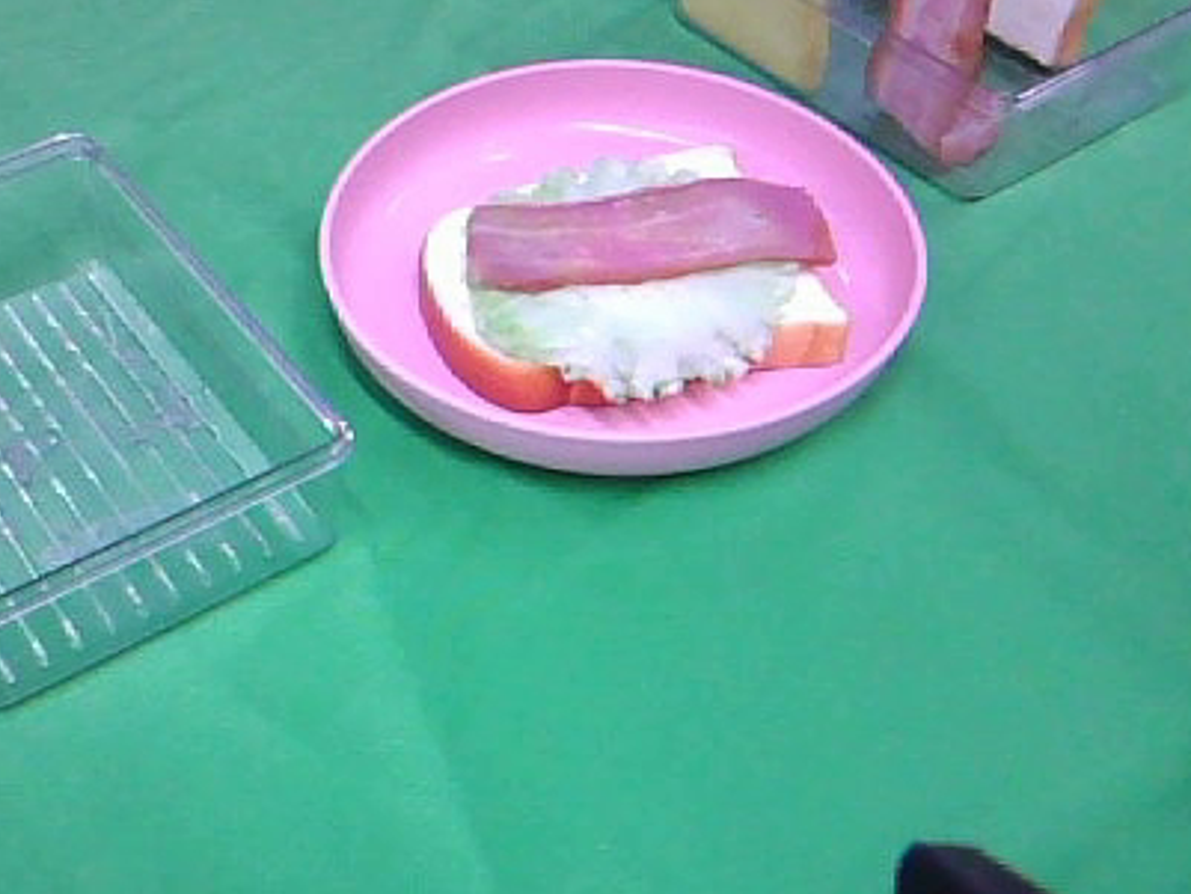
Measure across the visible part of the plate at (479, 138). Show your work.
Real span ~ 20.7 cm
Edges: (322, 267), (925, 267)
Span in the image = 925 - 322 = 603 px
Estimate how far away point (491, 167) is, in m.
0.575
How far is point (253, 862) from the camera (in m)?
0.396
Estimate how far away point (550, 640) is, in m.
0.441
